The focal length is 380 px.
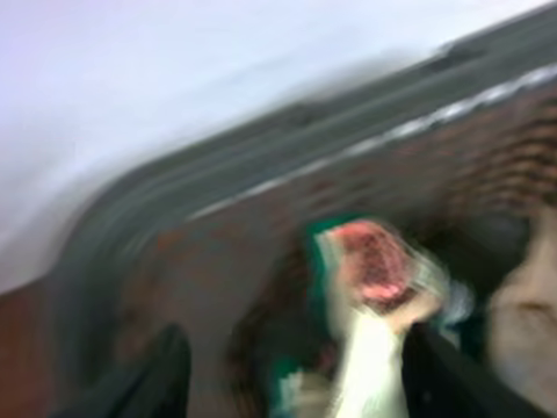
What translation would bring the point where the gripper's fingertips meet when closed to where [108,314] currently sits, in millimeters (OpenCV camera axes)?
(-98, 23, 116)

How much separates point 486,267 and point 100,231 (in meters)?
0.354

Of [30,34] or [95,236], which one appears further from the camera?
[30,34]

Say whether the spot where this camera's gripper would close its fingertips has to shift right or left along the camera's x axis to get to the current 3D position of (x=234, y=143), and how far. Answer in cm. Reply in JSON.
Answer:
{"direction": "left", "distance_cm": 3.2}

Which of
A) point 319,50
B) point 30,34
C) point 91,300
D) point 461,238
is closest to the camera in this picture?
point 91,300

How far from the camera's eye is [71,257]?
209 mm

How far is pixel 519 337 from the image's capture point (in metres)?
0.307

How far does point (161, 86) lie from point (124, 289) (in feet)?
0.684

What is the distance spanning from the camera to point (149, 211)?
0.725ft

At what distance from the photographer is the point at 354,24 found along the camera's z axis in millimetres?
357

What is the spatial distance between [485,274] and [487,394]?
359 millimetres

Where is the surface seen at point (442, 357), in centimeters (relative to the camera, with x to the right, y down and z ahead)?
(3.3, 2.9, 7.2)

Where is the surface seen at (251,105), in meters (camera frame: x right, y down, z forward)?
(-0.028, -0.110, 0.401)

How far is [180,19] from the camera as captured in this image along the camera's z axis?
30.8 centimetres

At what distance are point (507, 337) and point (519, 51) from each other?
23.1 cm

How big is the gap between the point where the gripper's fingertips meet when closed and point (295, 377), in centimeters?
23.2

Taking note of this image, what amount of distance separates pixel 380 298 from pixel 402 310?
0.060ft

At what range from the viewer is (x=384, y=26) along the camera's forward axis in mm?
369

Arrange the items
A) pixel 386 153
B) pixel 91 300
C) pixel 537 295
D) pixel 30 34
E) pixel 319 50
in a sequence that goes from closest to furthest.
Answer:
pixel 91 300, pixel 386 153, pixel 30 34, pixel 537 295, pixel 319 50

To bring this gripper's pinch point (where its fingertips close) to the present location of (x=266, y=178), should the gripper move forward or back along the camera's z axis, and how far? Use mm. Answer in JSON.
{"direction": "forward", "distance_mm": 147}

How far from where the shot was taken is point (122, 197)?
0.718 feet

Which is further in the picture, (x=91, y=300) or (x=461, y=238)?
(x=461, y=238)

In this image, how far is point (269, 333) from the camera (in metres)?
0.376

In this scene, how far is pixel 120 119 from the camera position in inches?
14.58

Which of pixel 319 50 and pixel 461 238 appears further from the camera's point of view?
pixel 461 238

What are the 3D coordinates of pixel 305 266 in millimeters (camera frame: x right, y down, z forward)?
(26, 54, 353)

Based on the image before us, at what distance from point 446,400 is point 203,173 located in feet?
0.593
